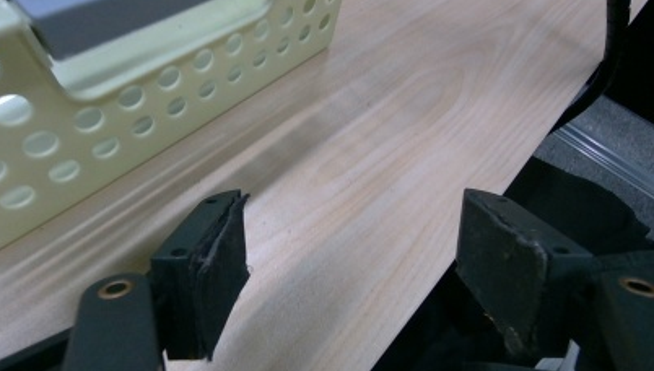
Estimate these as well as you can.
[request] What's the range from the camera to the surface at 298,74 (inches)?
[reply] 7.7 in
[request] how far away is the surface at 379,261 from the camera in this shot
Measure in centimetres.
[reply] 14.7 cm
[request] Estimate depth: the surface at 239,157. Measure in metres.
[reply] 0.161 m
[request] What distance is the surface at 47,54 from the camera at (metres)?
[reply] 0.082 m
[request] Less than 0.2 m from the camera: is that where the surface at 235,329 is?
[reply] yes
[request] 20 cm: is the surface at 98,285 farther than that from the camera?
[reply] no
